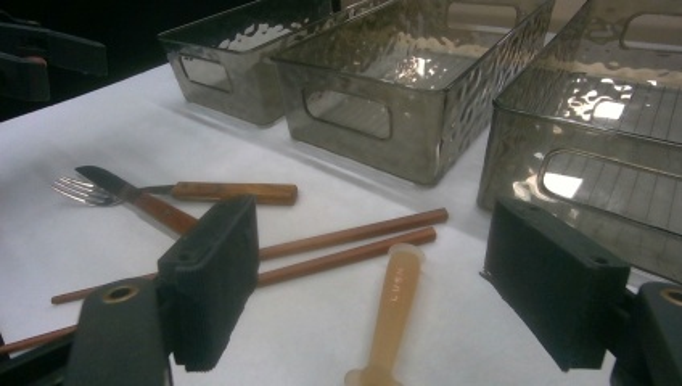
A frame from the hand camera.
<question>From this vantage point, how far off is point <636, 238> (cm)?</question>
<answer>17.8</answer>
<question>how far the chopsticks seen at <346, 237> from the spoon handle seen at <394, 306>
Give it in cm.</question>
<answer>5.8</answer>
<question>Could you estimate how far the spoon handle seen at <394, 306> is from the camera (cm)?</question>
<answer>18.4</answer>
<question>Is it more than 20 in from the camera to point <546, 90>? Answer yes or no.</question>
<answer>No.</answer>
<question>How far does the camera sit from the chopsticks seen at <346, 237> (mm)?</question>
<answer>226</answer>
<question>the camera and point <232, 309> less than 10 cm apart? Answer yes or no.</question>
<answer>Yes.</answer>
